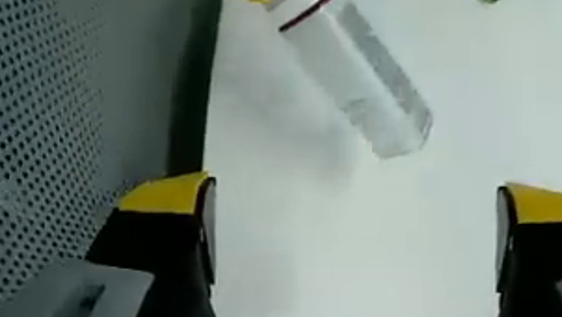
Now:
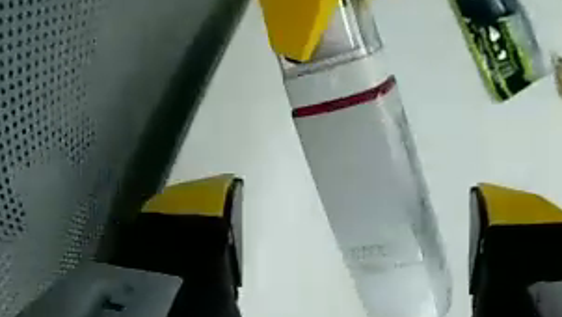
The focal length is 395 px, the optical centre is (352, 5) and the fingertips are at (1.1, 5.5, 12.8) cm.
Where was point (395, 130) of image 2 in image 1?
[339, 23]
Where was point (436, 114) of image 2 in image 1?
[433, 29]
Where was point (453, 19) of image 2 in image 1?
out of view
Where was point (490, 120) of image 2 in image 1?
[487, 21]
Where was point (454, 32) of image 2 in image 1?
out of view
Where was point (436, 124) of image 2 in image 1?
[436, 37]
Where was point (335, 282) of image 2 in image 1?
[379, 185]
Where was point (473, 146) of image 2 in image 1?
[478, 48]
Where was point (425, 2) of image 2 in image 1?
out of view
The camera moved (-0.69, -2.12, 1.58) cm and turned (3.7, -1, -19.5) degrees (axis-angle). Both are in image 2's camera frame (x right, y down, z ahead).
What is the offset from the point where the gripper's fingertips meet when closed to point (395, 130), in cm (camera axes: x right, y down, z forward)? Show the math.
Same point in image 1: (339, 23)
Lens distortion: small
Corrected for the turn = (339, 23) rotated by (-3.7, 1, 19.5) degrees = (336, 44)
Disparity in y = 44 - 130 = -86 px
Pixels from centre = 44 - 5 = 39 px
Depth = (focal length * move down - pixels from centre * move ahead) / disparity = (395 * (-2.12) - 39 * 1.58) / (-86) = (-837.4 - 61.62) / (-86) = -899.02 / (-86) = 10.5 cm
Right of the camera = (x - centre x) * depth / focal length = (395 - 352) * 10.5 / 395 = 1.1 cm
Down from the camera = (y - centre y) * depth / focal length = (130 - 5) * 10.5 / 395 = 3.3 cm
Offset = (right, down, depth) - fingertips = (1.1, 3.3, 10.5) - (1.1, 5.5, 12.8) = (0.0, -2.2, -2.3) cm
If I closed now, would that point be between the fingertips? no
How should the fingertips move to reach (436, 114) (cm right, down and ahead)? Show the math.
Same point in image 1: (433, 29)
Lens distortion: too large to triangulate
Depth ~ 27.0 cm
Right of the camera ~ 6.0 cm
Down from the camera ~ 7.8 cm
Offset = (right, down, depth) - fingertips = (6.0, 7.8, 27.0) - (1.1, 5.5, 12.8) = (4.9, 2.3, 14.2) cm
If I closed now, would that point be between the fingertips? no
